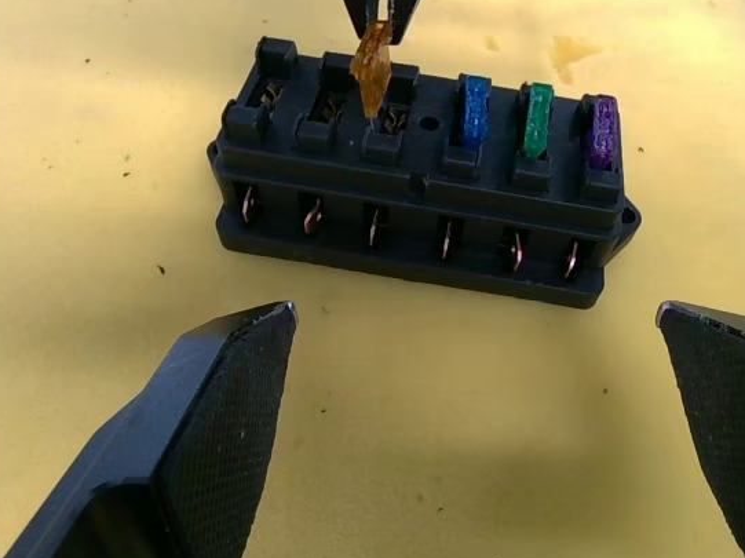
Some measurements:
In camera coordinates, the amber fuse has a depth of five inches.
